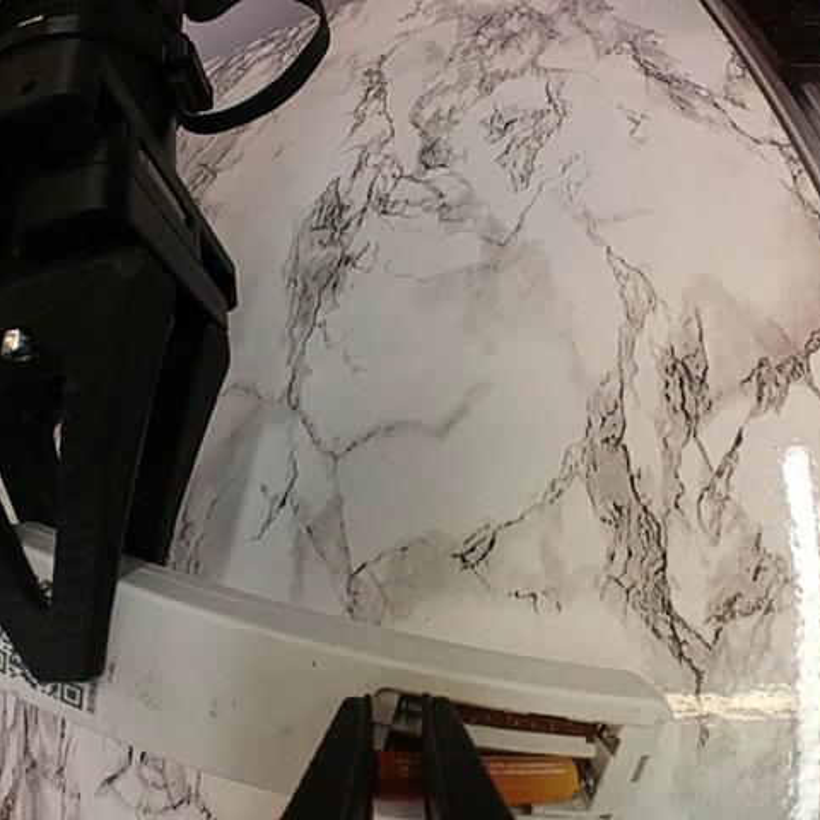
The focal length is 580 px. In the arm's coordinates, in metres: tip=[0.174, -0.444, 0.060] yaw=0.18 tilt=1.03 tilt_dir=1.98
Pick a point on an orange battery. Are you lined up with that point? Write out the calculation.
Orange battery: pixel (527, 781)
Spot straight below the gripper: (404, 722)
Offset right in the image: about 0.019 m
Offset up in the image: about -0.013 m
Image right, in the arm's axes = (cos(yaw), sin(yaw)) = (cos(0.18), sin(0.18)) = (0.984, 0.179)
Image up, in the arm's axes = (-sin(yaw), cos(yaw)) = (-0.179, 0.984)
Move = offset right * image right + offset up * image up = 0.019 * (0.984, 0.179) + (-0.013) * (-0.179, 0.984) = (0.021, -0.009) m
Goal = tip + move = (0.174, -0.444) + (0.021, -0.009) = (0.195, -0.453) m
Distance to move = sqrt(0.021^2 + (-0.009)^2) = 0.023 m
Lined up (within 0.02 m)? 0.023 >= 0.02, so no
